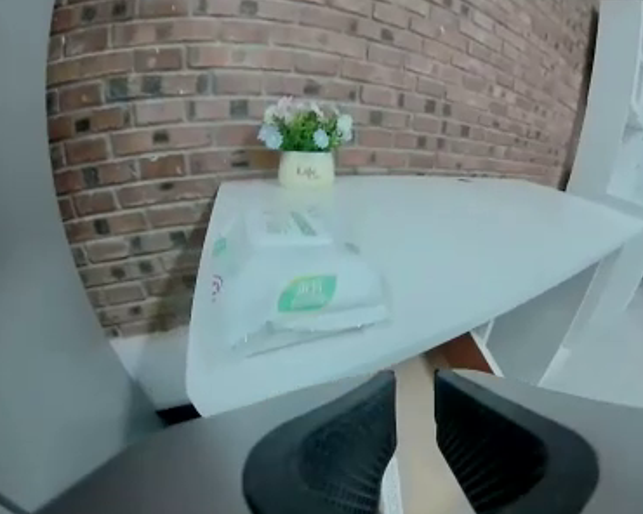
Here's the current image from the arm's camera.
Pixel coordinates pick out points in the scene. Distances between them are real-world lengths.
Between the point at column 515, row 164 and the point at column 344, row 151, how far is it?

approximately 833mm

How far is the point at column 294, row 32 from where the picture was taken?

approximately 520mm

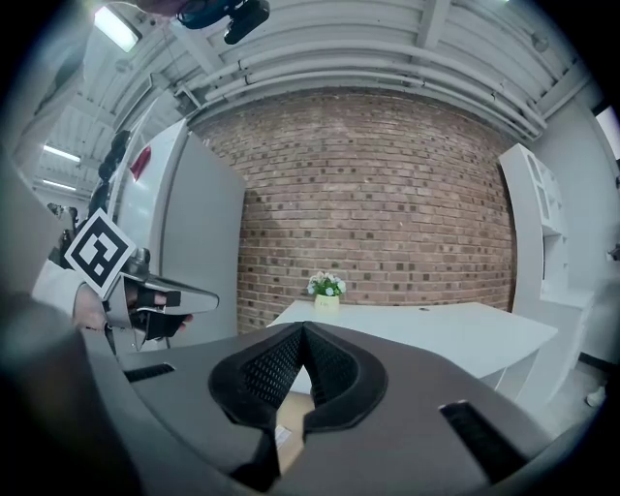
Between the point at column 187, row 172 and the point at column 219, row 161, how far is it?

approximately 214mm

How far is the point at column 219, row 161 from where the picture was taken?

approximately 606mm

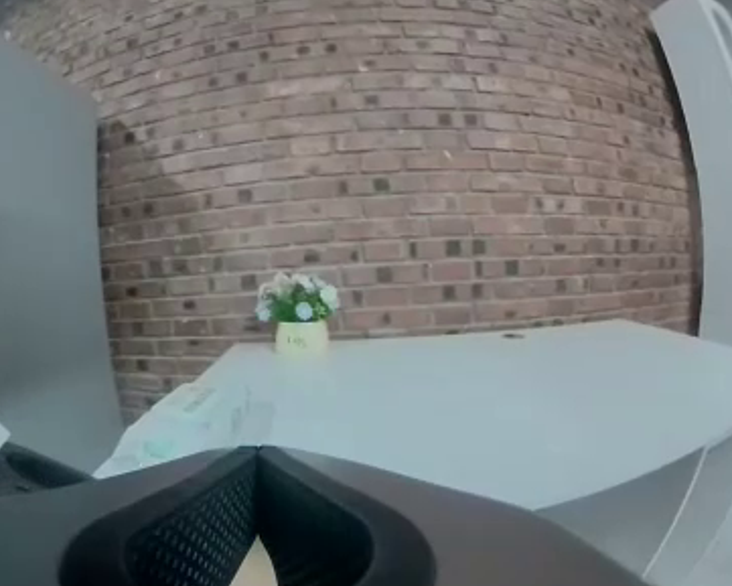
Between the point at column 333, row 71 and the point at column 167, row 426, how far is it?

approximately 897mm

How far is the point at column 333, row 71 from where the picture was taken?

approximately 737mm

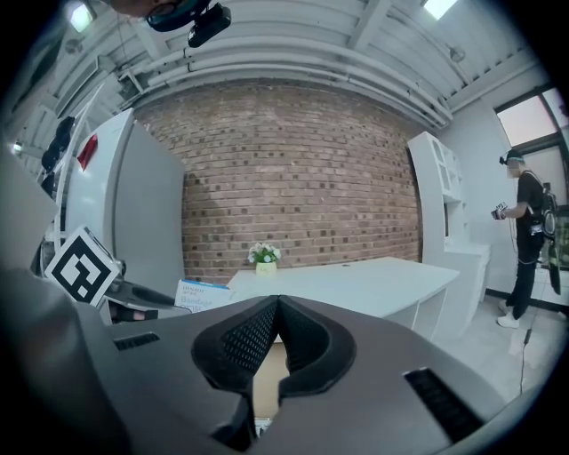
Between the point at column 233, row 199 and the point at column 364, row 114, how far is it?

approximately 1510mm

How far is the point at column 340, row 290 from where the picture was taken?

approximately 516mm

